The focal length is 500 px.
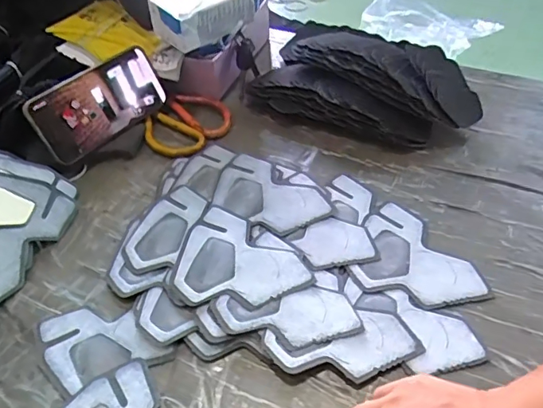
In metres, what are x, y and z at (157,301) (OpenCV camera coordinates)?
(-0.099, 0.085, 0.433)

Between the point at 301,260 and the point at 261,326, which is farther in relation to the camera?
the point at 301,260

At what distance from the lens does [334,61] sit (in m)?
0.568

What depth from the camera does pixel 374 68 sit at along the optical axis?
0.550 m

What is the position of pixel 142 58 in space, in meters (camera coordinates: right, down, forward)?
(-0.148, -0.167, 0.571)

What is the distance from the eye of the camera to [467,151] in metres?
0.554

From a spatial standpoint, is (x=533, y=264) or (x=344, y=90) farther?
(x=344, y=90)

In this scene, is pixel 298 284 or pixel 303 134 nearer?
pixel 298 284

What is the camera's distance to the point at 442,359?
1.280 feet

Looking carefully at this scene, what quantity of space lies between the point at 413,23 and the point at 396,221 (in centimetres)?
32.7

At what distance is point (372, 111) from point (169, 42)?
0.789 ft

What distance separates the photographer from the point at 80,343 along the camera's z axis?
0.415 m

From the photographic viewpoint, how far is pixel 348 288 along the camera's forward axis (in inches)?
17.16

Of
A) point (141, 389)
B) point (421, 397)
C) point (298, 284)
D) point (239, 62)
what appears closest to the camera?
point (421, 397)

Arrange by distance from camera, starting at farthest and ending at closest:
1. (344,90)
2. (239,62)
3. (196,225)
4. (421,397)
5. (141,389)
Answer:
(239,62)
(344,90)
(196,225)
(141,389)
(421,397)

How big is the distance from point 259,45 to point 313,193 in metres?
0.284

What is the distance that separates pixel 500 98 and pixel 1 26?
0.632 meters

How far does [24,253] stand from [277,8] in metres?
0.610

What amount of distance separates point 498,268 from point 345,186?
0.166 meters

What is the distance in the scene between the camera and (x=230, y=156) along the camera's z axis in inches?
21.59

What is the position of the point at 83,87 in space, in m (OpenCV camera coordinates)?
(-0.202, -0.125, 0.533)

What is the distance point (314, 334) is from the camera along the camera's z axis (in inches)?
15.74

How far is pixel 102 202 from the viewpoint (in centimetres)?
52.0
